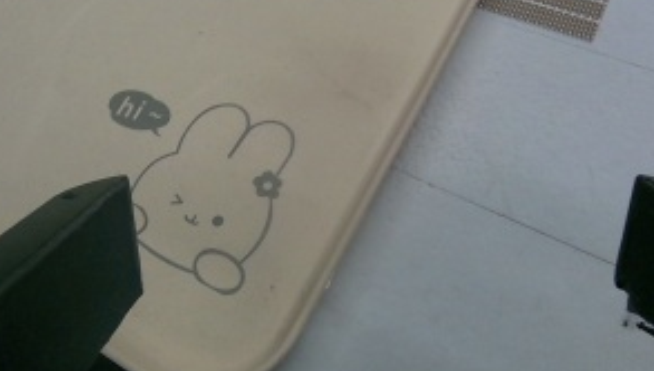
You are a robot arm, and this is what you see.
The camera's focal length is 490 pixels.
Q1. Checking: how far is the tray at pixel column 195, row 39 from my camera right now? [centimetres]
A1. roughly 23.2 cm

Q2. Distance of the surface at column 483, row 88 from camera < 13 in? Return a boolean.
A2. true

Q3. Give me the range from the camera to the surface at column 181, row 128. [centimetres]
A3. roughly 21.0 cm

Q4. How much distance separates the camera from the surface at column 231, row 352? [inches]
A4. roughly 6.6 in

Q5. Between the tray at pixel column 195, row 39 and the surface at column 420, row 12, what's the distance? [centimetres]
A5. roughly 10.9 cm

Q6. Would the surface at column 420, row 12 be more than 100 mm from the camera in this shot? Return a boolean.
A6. true

